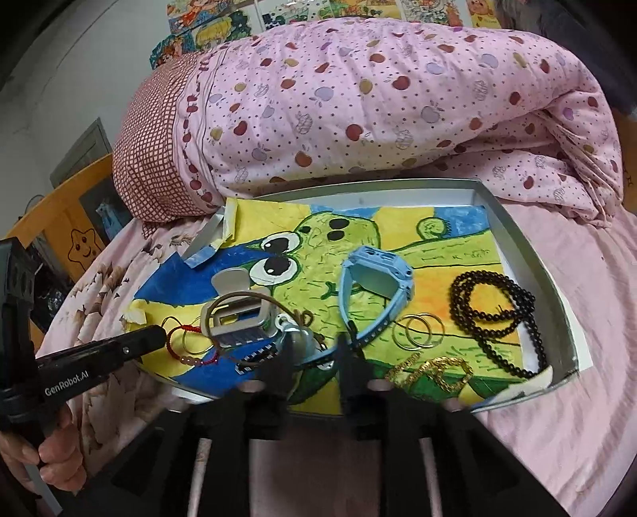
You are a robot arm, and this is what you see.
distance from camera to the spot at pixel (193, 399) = 159mm
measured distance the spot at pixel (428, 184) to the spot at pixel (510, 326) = 187mm
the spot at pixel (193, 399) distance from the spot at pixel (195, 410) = 116mm
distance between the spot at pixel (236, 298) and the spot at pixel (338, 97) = 224mm
